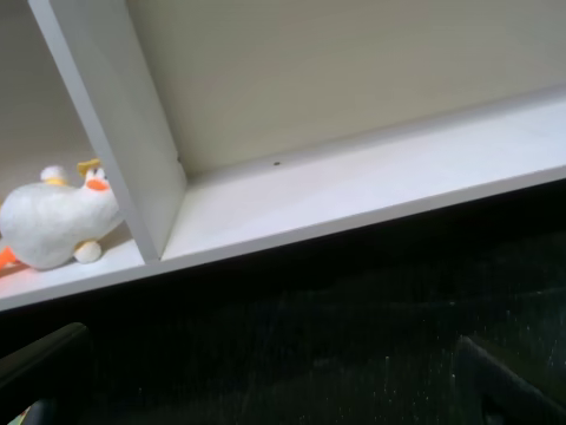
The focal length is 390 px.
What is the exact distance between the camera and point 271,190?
1.291ft

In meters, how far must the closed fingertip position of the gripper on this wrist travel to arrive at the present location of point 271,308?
0.281

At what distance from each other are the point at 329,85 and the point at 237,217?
0.213m

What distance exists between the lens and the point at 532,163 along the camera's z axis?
12.74 inches

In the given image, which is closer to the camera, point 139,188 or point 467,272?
point 139,188

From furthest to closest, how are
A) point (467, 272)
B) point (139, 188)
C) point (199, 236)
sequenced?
point (467, 272) → point (199, 236) → point (139, 188)

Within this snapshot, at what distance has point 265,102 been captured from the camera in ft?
1.515

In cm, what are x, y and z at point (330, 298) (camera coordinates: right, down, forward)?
(4.5, 8.1, 36.7)

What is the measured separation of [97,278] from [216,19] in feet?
0.954

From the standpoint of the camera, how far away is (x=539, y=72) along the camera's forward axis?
0.487 meters

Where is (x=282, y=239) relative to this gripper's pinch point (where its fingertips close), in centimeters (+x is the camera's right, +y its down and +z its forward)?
(0.1, -1.0, 21.7)

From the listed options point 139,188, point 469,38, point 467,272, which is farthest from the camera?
point 469,38

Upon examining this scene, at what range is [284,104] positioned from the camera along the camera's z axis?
466 mm

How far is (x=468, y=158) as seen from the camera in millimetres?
360

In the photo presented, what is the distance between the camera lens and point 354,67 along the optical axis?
0.457 metres

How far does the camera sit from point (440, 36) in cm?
45.3

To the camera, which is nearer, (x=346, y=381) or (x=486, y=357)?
(x=486, y=357)

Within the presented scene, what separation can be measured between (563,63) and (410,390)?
46.0 cm

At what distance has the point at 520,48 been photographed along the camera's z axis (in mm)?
472

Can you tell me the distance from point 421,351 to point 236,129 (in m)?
0.318

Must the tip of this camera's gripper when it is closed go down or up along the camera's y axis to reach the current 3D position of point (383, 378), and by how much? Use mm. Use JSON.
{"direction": "down", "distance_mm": 89}

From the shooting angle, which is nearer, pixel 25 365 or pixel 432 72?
pixel 25 365

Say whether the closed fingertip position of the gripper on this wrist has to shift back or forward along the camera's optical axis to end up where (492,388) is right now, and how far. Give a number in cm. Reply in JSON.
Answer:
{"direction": "back", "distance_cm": 1.7}

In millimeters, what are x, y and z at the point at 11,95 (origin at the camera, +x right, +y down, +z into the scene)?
(-287, -124, 402)

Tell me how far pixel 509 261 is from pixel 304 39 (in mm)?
313

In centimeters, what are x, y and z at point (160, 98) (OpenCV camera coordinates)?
(-14.0, -13.0, 44.0)

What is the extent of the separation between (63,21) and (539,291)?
1.331ft
